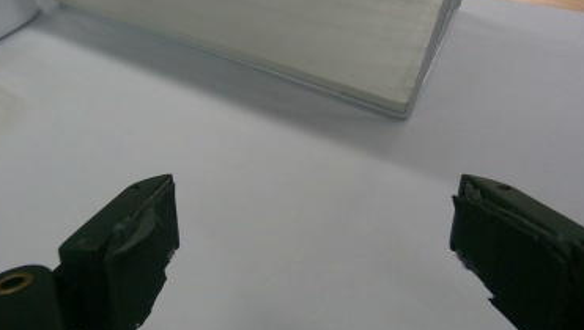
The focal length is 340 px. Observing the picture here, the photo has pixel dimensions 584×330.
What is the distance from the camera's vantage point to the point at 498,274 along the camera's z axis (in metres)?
0.078

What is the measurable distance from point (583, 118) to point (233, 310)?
0.282 metres

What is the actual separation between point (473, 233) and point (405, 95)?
192 millimetres

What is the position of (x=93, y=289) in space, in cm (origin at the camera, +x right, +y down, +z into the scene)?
(-3.8, 2.4, 6.4)

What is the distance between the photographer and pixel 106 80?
30.3 centimetres

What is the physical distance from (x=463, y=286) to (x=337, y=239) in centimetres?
7.5

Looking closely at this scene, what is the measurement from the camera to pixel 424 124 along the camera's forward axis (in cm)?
26.0

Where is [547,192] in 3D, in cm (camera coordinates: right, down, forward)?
(16.7, 1.8, 22.6)

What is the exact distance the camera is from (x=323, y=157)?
0.248 m

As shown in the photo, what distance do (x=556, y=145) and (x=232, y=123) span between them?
23.6 centimetres

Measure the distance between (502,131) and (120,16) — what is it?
356 millimetres

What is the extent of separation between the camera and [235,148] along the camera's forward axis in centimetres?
25.6

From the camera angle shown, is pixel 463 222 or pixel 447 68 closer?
pixel 463 222

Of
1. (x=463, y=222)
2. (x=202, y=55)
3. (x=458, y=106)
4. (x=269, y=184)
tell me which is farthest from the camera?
(x=202, y=55)

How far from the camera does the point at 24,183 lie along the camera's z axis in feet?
0.806

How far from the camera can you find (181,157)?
0.254 meters

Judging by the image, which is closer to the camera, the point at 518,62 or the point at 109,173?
the point at 109,173

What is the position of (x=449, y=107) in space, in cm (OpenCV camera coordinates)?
(12.2, -4.4, 26.8)

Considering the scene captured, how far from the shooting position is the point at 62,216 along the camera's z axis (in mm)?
230

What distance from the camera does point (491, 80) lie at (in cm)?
28.1

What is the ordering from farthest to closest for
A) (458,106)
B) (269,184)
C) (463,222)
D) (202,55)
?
(202,55)
(458,106)
(269,184)
(463,222)

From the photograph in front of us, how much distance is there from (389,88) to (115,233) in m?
0.235

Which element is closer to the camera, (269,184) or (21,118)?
(269,184)
